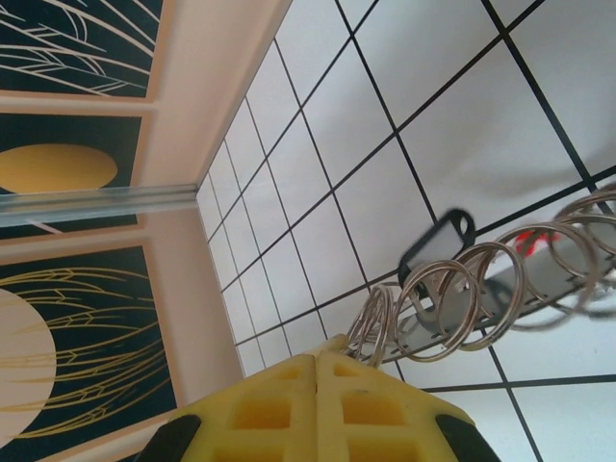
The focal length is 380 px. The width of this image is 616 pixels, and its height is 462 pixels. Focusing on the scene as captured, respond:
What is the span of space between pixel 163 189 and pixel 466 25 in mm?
658

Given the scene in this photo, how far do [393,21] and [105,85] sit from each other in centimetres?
37.6

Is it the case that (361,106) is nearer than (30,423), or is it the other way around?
(361,106)

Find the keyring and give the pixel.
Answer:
[462,294]

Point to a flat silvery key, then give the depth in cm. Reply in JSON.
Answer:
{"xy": [505, 287], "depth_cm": 21.2}

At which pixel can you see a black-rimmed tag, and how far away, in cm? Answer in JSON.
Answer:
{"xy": [438, 245], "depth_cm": 28.4}

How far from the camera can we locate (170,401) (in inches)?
25.76

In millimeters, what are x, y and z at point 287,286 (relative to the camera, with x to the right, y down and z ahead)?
(-26, 66, 492)

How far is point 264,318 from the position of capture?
22.27 inches

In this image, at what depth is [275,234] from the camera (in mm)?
497

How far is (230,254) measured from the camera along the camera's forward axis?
25.27 inches

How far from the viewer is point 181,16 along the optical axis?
1.386ft

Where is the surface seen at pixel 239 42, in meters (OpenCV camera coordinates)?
(-0.087, -0.245, 0.482)

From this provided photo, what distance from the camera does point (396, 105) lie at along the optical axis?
0.983 ft

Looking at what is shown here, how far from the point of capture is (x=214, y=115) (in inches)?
23.77

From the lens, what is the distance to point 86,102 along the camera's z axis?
1.632ft

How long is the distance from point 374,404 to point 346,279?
315 millimetres

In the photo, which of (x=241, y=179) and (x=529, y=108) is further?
(x=241, y=179)

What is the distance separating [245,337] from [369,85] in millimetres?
462

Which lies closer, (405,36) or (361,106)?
(405,36)
